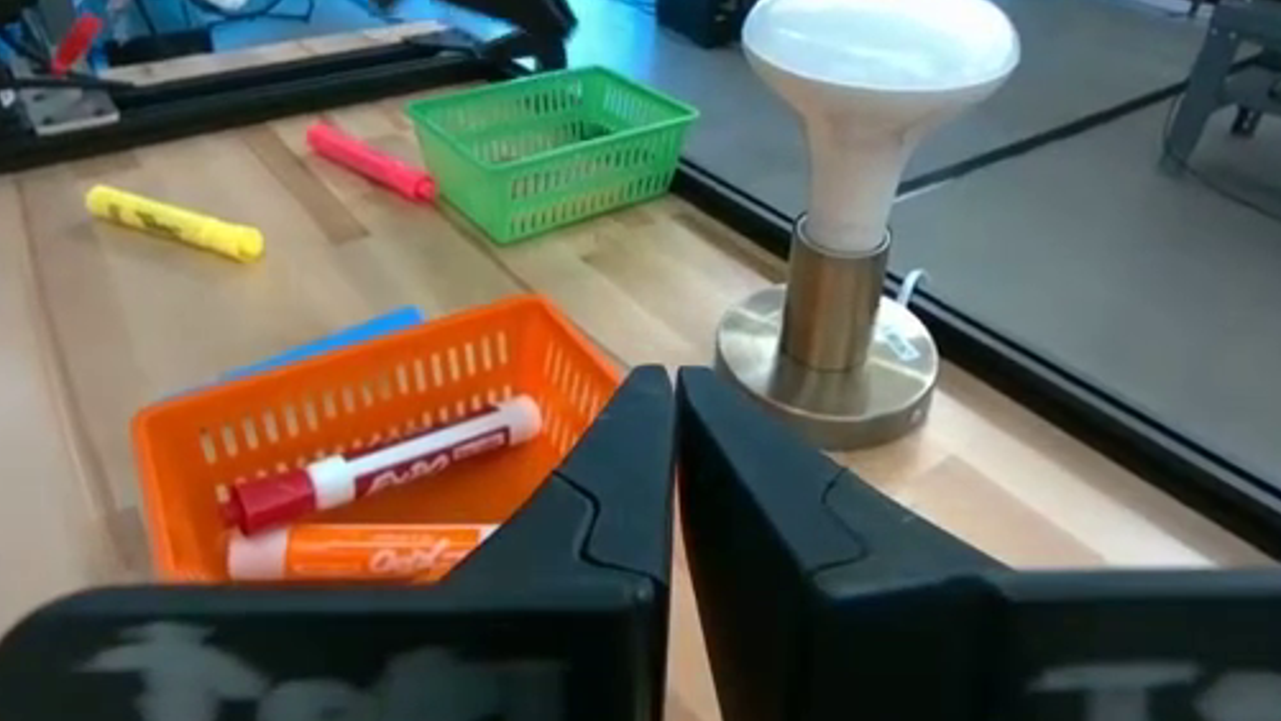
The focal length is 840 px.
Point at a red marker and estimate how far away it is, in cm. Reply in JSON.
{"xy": [269, 502], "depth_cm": 27.6}
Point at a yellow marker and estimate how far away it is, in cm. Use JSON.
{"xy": [116, 205], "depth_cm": 47.9}
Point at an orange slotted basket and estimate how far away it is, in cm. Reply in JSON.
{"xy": [372, 392], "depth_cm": 31.2}
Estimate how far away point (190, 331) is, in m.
0.403
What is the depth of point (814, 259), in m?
0.337
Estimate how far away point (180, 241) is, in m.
0.472
